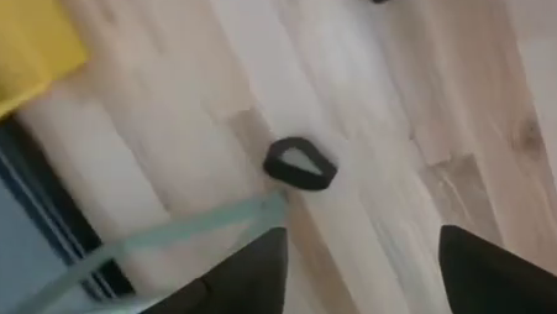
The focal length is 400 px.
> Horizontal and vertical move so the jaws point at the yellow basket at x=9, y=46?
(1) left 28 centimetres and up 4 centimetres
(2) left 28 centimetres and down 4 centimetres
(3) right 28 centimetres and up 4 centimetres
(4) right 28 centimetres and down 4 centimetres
(1)
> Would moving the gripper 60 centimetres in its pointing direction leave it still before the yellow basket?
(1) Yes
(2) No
(2)
